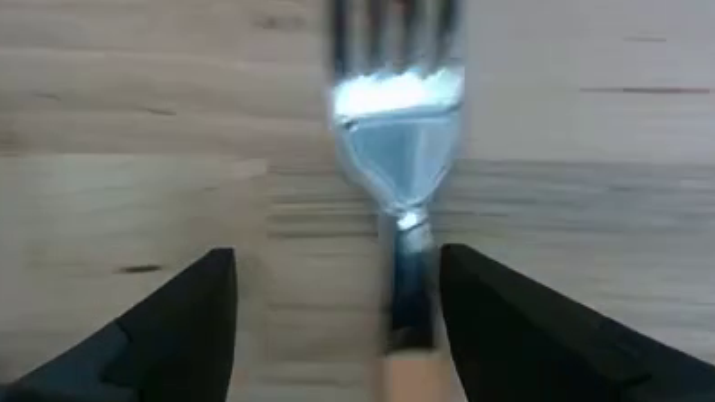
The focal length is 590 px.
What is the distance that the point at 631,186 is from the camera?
0.383 feet

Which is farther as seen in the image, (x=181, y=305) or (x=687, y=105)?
(x=687, y=105)

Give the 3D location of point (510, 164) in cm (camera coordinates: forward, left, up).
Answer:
(11.4, -2.8, 0.7)

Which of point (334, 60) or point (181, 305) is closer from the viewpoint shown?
point (181, 305)

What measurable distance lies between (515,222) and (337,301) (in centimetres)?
3.7

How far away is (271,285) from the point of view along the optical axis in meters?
0.110

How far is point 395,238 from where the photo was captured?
0.110m

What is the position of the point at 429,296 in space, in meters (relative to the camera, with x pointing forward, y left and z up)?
(0.110, -0.013, -0.017)

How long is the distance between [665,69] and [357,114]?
0.194 ft

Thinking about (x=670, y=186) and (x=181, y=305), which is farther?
(x=670, y=186)

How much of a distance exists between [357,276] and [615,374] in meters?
0.054

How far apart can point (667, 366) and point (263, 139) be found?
0.071 metres

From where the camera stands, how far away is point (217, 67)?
0.107 meters

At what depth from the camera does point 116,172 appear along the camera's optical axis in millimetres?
106

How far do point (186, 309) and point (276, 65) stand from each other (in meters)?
0.051

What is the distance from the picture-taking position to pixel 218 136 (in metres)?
0.108

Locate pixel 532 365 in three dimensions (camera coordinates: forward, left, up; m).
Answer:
(0.078, -0.022, -0.021)

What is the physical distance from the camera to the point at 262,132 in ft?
0.355

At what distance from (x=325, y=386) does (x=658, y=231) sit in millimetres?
69

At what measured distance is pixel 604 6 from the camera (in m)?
0.114

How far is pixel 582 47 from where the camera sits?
0.374 feet
